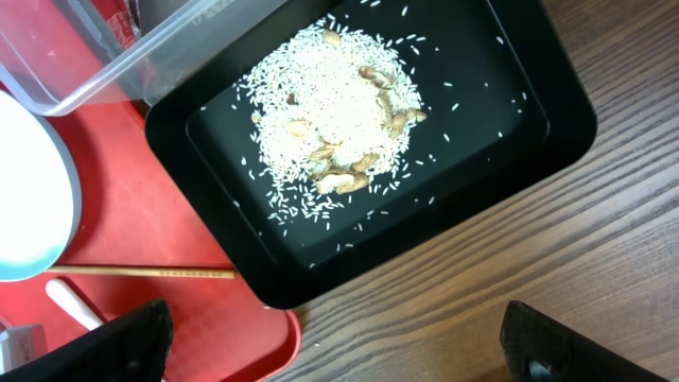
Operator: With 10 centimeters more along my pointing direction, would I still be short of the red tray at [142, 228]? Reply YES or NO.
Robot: YES.
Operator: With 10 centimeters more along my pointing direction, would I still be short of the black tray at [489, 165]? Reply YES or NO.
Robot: YES.
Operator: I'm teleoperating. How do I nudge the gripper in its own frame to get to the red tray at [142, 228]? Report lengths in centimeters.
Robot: 18.0 to the left, then 9.2 down, then 19.9 forward
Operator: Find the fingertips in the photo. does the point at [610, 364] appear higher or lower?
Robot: Lower.
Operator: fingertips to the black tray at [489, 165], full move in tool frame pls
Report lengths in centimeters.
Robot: 11.8 to the right, then 2.1 down, then 17.9 forward
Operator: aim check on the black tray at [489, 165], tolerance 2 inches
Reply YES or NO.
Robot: NO.
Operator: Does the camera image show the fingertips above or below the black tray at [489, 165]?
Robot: Below.
